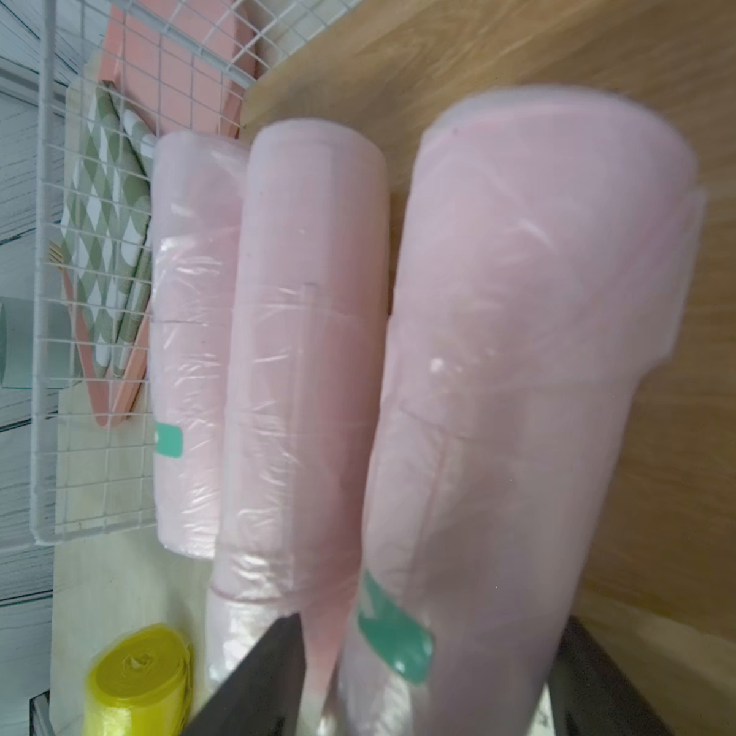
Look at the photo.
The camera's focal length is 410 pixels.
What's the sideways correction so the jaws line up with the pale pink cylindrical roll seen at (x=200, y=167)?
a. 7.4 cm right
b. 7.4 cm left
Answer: b
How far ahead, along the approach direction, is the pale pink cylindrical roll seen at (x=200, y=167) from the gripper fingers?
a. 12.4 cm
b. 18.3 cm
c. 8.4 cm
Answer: c
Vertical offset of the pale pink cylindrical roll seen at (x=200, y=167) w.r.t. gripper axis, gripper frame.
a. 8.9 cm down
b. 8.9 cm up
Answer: b
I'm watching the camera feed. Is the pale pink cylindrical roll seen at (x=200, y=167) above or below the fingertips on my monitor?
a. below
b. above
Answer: b
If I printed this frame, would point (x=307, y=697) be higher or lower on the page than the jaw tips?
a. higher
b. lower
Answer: b
